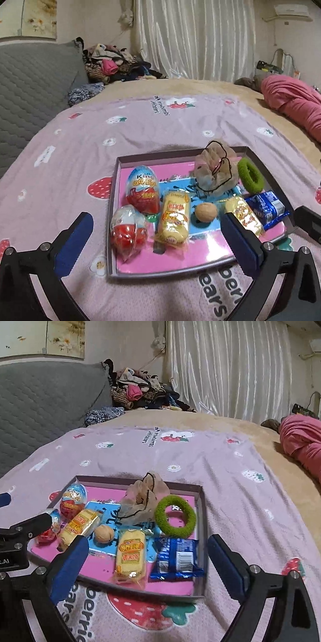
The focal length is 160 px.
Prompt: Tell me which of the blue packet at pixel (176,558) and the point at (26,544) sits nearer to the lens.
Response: The point at (26,544).

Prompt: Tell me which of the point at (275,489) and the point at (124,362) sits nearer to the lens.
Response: The point at (275,489).

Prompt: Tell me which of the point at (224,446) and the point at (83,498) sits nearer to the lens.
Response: The point at (83,498).

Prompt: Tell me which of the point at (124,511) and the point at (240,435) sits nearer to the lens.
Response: The point at (124,511).

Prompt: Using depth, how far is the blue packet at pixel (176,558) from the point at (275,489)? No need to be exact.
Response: ~36cm.

